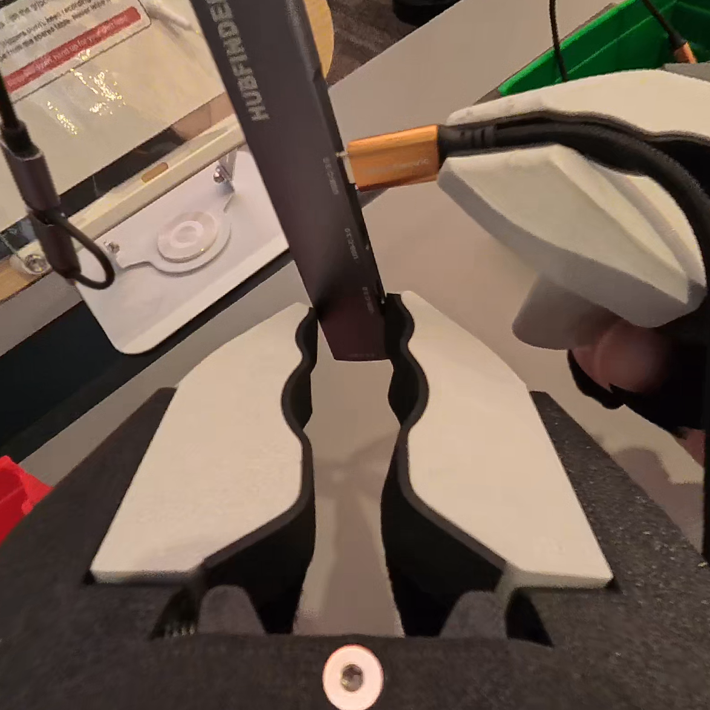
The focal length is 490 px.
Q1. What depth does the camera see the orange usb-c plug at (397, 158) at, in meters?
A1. Roughly 0.104 m.

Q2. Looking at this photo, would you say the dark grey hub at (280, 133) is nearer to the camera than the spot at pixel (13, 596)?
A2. No.

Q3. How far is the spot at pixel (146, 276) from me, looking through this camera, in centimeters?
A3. About 47.1 cm.

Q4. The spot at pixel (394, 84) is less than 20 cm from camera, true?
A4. No.

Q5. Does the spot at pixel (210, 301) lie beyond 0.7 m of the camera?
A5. No.

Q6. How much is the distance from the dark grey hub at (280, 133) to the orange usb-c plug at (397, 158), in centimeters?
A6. 2.5 cm or so.

